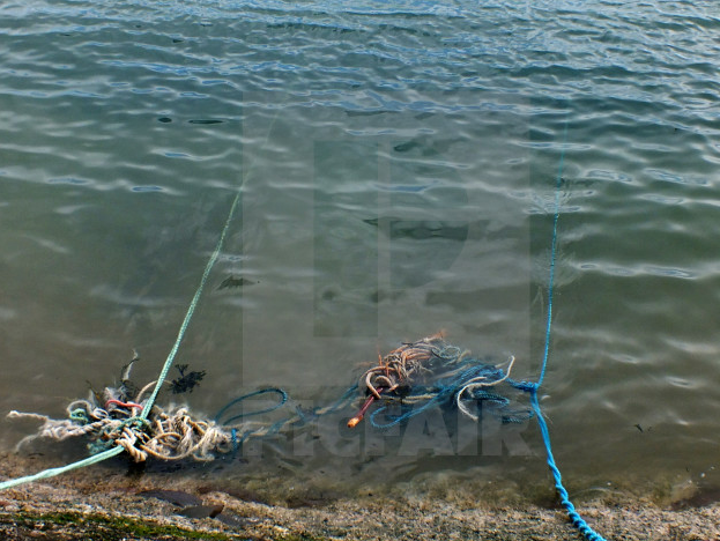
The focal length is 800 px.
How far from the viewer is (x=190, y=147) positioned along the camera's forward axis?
27.7 feet

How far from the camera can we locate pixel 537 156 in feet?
26.4

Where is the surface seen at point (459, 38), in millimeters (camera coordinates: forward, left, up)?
(10018, -1268, 2955)

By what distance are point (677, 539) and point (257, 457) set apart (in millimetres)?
2535

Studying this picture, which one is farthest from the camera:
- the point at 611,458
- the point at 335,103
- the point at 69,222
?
the point at 335,103

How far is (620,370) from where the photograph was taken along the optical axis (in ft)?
19.1

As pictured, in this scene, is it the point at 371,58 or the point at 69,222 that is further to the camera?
the point at 371,58

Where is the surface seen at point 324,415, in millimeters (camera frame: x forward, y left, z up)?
(5532, 239, -976)

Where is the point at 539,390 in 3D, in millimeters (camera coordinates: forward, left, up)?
(5691, -1266, -838)

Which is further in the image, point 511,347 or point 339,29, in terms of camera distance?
point 339,29

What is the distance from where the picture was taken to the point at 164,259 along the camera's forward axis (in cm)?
696

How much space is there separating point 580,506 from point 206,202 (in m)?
4.46

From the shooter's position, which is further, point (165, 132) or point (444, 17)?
point (444, 17)

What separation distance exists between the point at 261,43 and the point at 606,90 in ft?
14.2

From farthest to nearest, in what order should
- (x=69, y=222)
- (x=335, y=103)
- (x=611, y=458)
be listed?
(x=335, y=103) > (x=69, y=222) > (x=611, y=458)

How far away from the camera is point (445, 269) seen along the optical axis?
6.81 m

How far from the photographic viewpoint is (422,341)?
6.03 m

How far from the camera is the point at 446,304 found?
21.3 ft

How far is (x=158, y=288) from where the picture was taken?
6636mm

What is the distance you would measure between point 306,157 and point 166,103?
204 cm

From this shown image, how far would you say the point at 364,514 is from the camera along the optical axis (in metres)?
4.76

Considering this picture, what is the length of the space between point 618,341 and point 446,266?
1.56 m

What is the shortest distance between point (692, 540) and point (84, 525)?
10.7 ft
